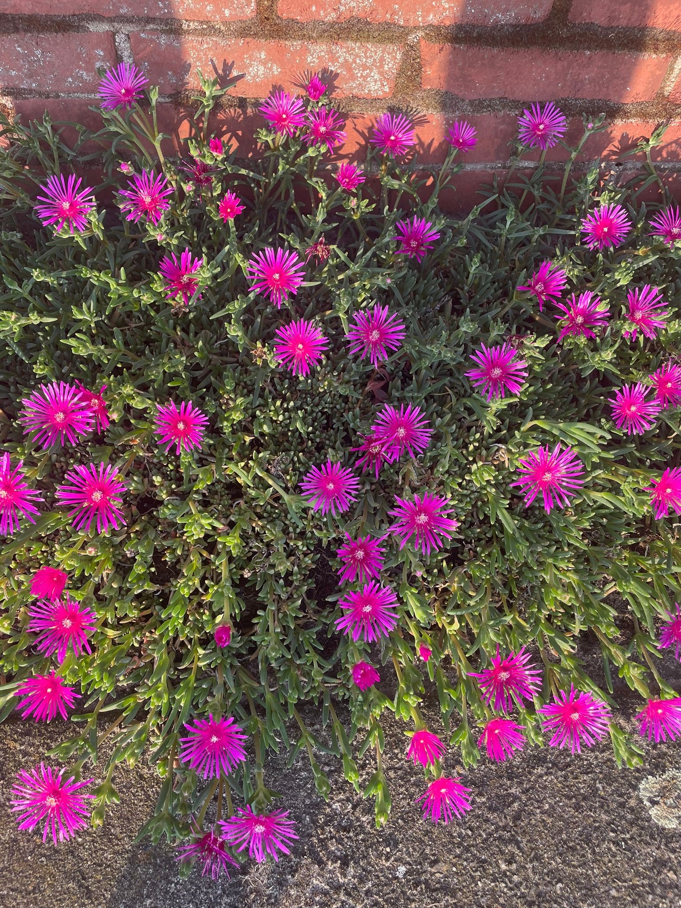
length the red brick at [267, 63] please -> The longest visible dimension of the red brick at [267, 63] is 19.2 cm.
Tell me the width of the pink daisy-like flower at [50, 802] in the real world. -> For the pink daisy-like flower at [50, 802], the width is 4.4 cm.
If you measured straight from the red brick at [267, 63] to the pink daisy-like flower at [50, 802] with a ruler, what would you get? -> The pink daisy-like flower at [50, 802] lies at a distance from the red brick at [267, 63] of about 52.1 cm.
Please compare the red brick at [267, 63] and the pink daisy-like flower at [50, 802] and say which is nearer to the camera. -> Of the pink daisy-like flower at [50, 802] and the red brick at [267, 63], the one nearer the lens is the pink daisy-like flower.
